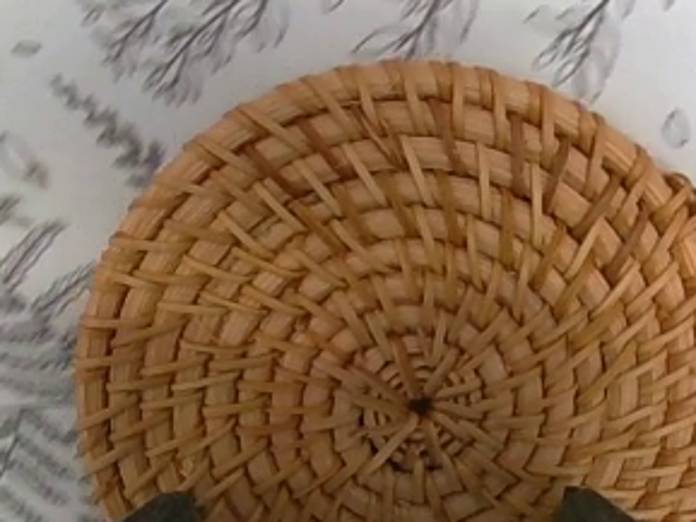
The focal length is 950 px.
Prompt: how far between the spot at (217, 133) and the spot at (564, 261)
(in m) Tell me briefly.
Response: Somewhere around 0.055 m.

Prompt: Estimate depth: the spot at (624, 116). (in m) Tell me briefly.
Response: The spot at (624, 116) sits about 0.145 m away.

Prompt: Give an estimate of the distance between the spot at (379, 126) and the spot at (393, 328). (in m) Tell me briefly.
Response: Close to 0.030 m.

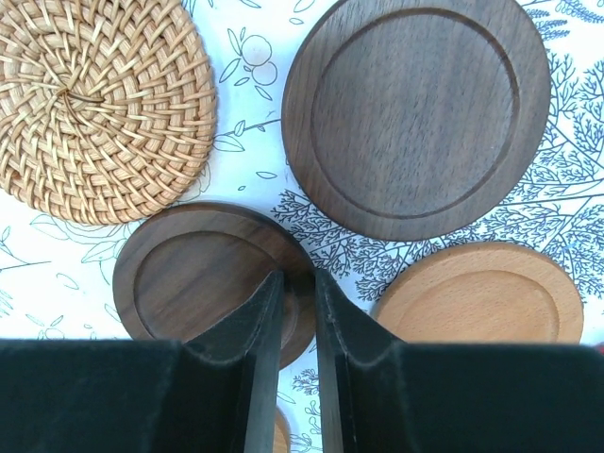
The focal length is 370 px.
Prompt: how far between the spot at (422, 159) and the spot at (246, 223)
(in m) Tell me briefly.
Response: Somewhere around 0.068 m.

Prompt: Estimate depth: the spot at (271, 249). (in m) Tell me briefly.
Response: The spot at (271, 249) sits about 0.146 m away.

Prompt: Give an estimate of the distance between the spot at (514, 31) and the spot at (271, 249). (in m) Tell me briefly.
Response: Close to 0.109 m.

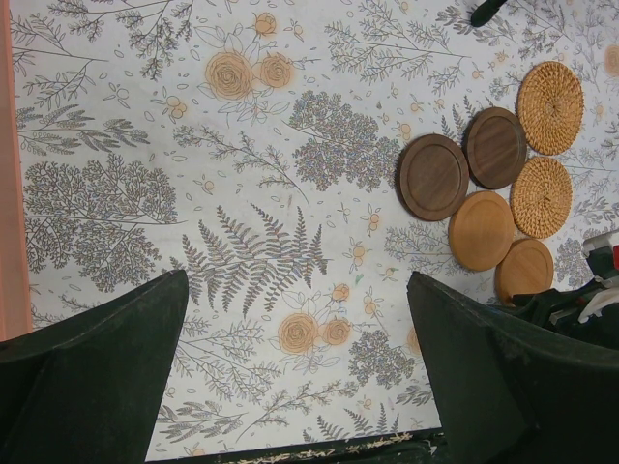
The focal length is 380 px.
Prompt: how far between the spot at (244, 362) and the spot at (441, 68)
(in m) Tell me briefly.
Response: Somewhere around 0.351 m.

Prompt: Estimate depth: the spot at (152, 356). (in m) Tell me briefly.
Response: The spot at (152, 356) sits about 0.115 m away.

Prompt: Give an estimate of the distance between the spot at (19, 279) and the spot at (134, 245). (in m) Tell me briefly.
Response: Close to 0.081 m.

